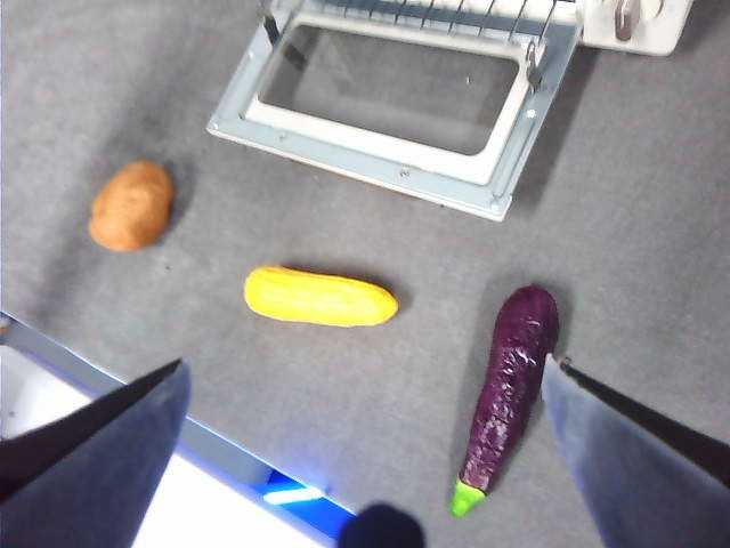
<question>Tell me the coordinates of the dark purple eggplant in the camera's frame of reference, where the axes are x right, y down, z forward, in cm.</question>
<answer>(9.6, 8.1, 35.4)</answer>
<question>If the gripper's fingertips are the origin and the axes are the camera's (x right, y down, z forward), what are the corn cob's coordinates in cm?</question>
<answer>(-4.2, -0.5, 27.8)</answer>
